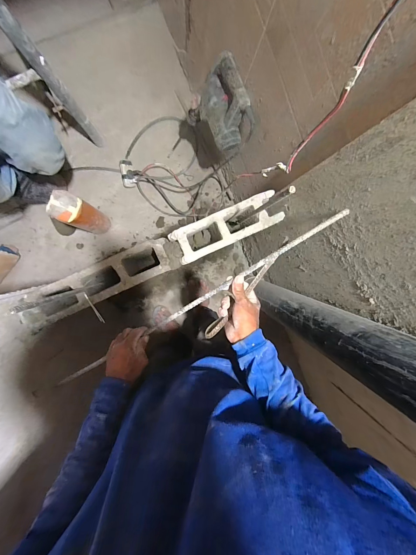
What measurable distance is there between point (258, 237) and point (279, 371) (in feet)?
2.23

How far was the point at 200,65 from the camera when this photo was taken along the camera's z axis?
1004mm

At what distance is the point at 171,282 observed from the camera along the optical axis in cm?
136.4

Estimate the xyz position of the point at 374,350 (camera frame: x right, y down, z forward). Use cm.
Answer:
(26.2, 11.5, 39.4)

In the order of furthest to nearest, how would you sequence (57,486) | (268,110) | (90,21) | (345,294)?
(90,21) > (268,110) > (345,294) > (57,486)

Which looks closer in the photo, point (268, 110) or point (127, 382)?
point (127, 382)

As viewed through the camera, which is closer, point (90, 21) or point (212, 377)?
point (212, 377)

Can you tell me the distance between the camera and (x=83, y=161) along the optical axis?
1240mm

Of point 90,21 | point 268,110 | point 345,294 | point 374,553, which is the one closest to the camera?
point 374,553

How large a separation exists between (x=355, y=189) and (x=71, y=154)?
1.29m

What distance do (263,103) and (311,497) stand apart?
803 millimetres

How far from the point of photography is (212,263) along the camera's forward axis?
1.37 m

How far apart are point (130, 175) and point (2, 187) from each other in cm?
55.9

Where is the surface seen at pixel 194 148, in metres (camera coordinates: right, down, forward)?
(-0.070, -0.653, 1.264)

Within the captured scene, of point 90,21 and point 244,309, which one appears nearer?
point 244,309

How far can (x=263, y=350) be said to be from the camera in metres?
0.45

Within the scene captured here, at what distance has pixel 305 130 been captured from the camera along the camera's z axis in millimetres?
551

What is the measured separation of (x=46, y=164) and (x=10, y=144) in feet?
0.44

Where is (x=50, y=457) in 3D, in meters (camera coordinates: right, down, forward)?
(-0.332, 0.380, 0.529)

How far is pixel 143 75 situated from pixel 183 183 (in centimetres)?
55.4

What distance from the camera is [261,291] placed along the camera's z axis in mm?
966

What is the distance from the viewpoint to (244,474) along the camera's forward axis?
239 millimetres

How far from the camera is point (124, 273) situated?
0.66 meters
